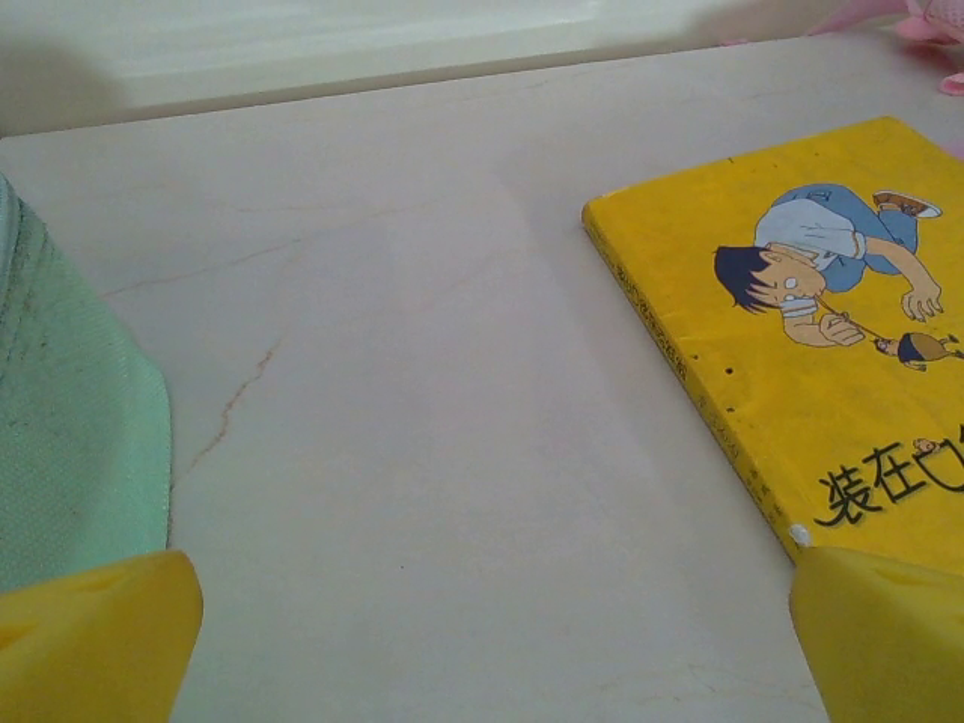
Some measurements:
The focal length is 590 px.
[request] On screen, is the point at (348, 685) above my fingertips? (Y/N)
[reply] N
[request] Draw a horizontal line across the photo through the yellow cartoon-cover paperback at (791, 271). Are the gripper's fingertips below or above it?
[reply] Below
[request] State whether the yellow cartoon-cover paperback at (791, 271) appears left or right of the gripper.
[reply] Right
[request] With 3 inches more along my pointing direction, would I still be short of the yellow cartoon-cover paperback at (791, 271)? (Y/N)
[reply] Y
